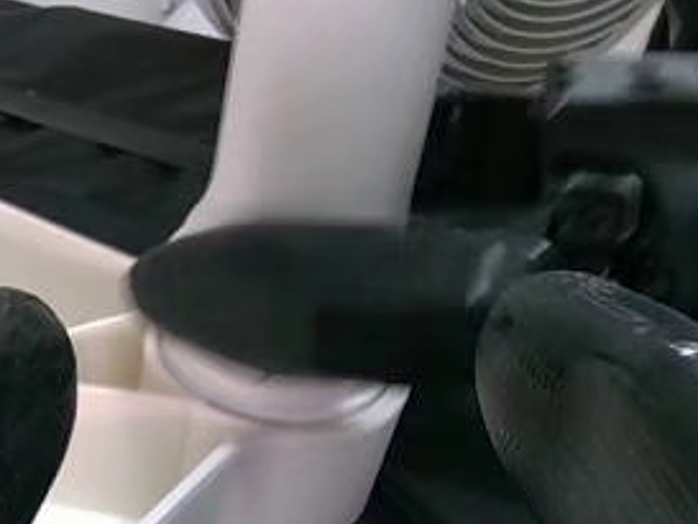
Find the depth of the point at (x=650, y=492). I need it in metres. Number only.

0.074

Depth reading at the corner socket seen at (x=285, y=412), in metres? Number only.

0.188

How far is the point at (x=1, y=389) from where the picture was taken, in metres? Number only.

0.079

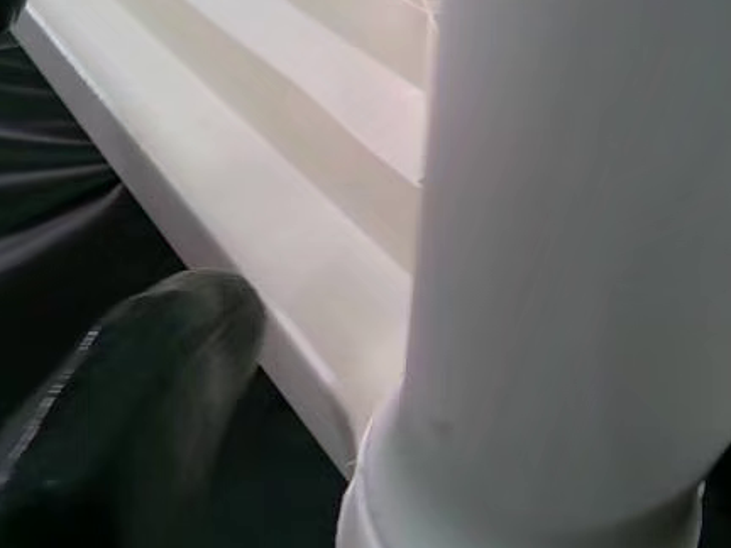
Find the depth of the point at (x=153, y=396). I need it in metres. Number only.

0.066

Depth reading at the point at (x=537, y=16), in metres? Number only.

0.049

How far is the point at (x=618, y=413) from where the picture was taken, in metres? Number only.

0.057

